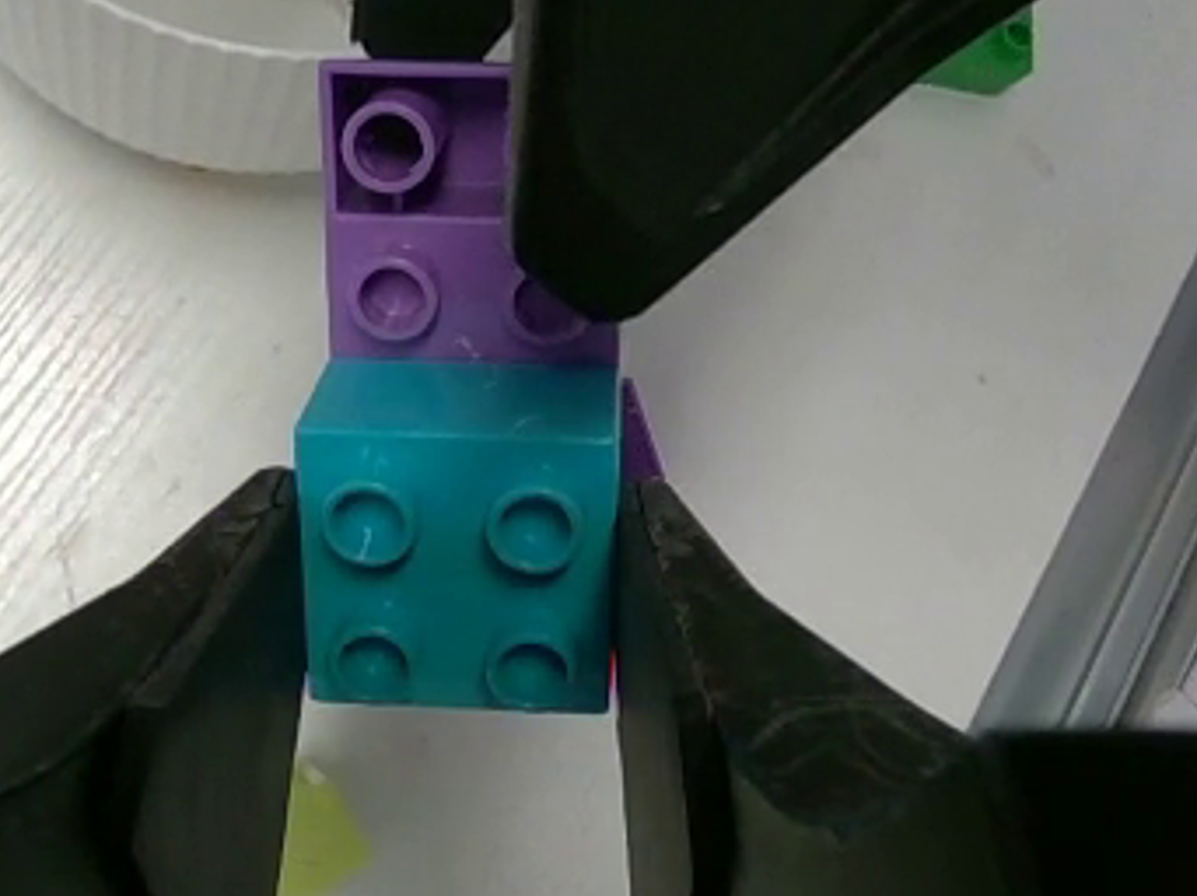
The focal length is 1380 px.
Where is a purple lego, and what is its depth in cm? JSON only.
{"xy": [425, 285], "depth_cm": 14.3}
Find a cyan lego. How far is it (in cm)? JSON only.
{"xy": [456, 484], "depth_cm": 13.1}
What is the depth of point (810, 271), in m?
0.359
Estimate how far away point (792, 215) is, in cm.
36.1
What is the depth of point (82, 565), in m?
0.296
